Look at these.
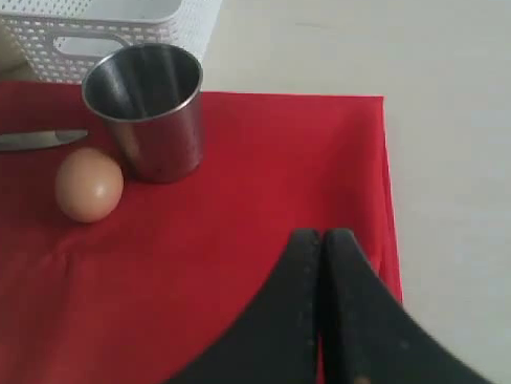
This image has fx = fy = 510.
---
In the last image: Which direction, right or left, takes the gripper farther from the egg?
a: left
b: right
b
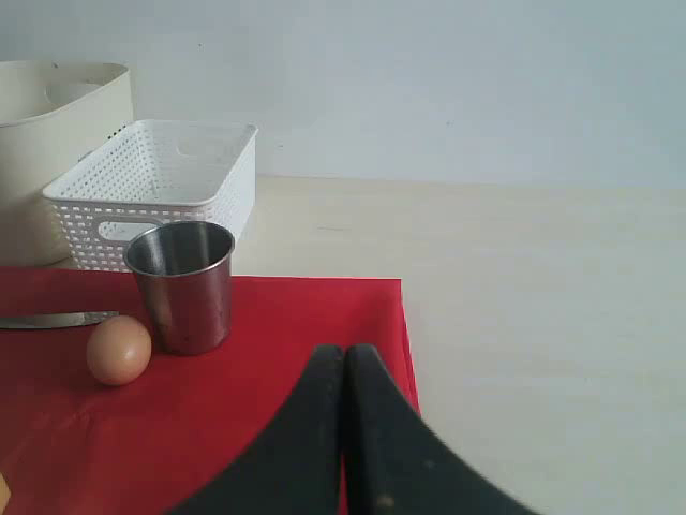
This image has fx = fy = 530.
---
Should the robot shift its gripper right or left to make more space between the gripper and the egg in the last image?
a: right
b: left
a
